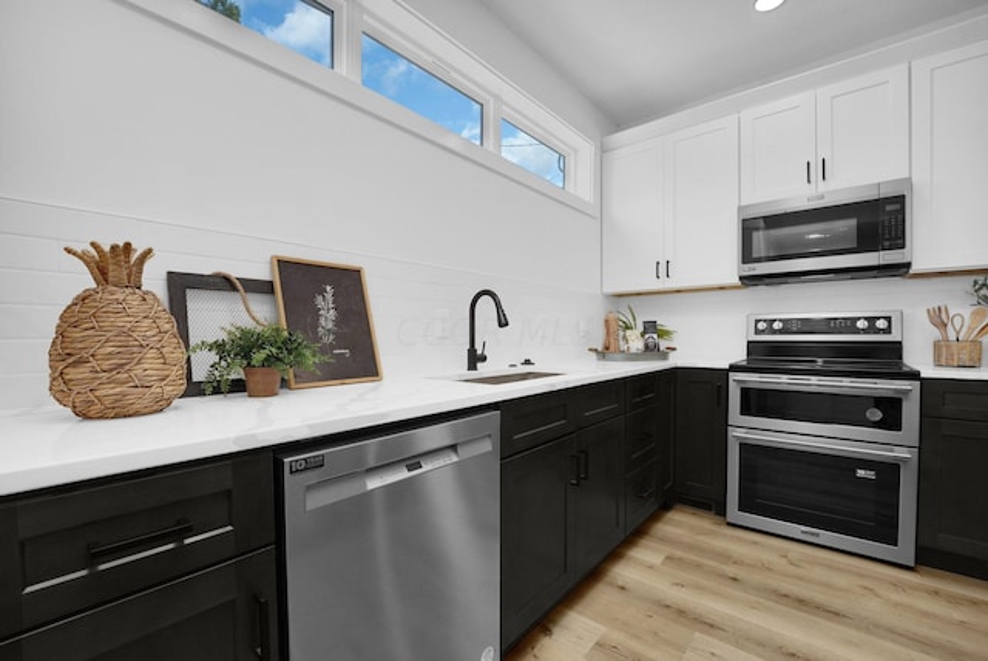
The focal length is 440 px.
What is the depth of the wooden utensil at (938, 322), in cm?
243.9
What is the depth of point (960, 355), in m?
2.271
